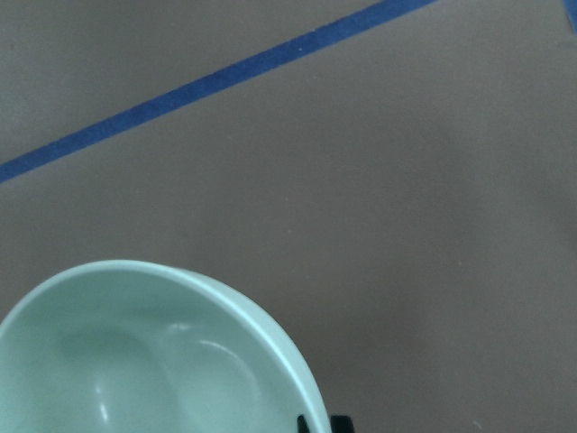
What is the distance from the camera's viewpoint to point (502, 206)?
181 mm

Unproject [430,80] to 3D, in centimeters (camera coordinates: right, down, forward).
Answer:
(6.3, -6.0, 18.6)

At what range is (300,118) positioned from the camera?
0.200 m

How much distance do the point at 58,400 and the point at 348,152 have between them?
17.1cm

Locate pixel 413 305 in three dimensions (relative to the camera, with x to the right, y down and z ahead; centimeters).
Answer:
(5.6, 4.1, 19.0)

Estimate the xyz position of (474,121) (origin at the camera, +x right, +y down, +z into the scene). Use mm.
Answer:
(81, -41, 183)

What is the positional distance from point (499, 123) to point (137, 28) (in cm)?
18.3

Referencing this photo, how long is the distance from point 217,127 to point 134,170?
51 mm

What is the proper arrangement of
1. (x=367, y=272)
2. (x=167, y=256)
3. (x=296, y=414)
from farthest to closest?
(x=167, y=256) > (x=367, y=272) > (x=296, y=414)

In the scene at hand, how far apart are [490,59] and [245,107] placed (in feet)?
0.370

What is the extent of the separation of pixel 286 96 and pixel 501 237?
11.7 centimetres

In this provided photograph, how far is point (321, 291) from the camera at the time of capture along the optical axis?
0.199 m

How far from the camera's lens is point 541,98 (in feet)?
0.579

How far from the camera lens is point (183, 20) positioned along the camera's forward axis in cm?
21.2

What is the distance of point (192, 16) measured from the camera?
21.0 centimetres

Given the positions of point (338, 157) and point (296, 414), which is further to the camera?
point (338, 157)

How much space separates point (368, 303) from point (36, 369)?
0.149 m

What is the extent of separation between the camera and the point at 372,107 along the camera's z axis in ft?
0.630

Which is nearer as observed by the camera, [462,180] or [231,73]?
[462,180]

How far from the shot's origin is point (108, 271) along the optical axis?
0.565 ft

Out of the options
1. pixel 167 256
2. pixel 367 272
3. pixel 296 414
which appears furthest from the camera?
pixel 167 256

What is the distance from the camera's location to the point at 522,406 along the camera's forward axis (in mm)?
181
